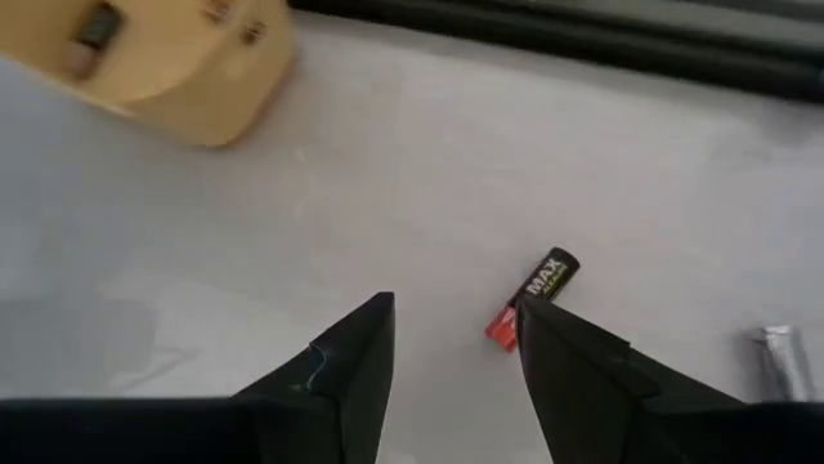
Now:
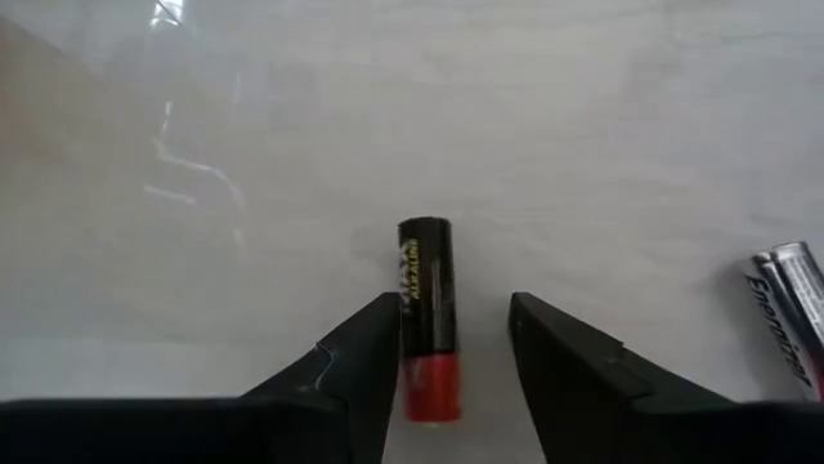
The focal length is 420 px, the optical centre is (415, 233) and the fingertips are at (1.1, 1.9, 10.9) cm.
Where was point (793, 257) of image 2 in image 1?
[785, 333]
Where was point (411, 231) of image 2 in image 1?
[560, 256]
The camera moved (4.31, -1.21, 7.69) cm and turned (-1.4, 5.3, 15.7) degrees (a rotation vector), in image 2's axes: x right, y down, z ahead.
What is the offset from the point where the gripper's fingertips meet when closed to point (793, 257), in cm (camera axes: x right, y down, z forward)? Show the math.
In image 1: (785, 333)
Lens distortion: small
With the camera's turn undone = (785, 333) rotated by (1.4, -5.3, -15.7) degrees = (731, 225)
Disparity in x = 731 - 793 = -62 px
Pixels from centre = 731 - 415 = 316 px
Depth = (focal length * move right - pixels from centre * move ahead) / disparity = (420 * 4.31 - 316 * 7.69) / (-62) = (1810.2 - 2430.04) / (-62) = -619.84 / (-62) = 10.0 cm
Right of the camera = (x - centre x) * depth / focal length = (793 - 415) * 10.0 / 420 = 9.0 cm
Down from the camera = (y - centre y) * depth / focal length = (257 - 233) * 10.0 / 420 = 0.6 cm
Offset = (right, down, depth) - fingertips = (9.0, 0.6, 10.0) - (1.1, 1.9, 10.9) = (7.9, -1.3, -0.9) cm
Would the fingertips close on that exact spot? no
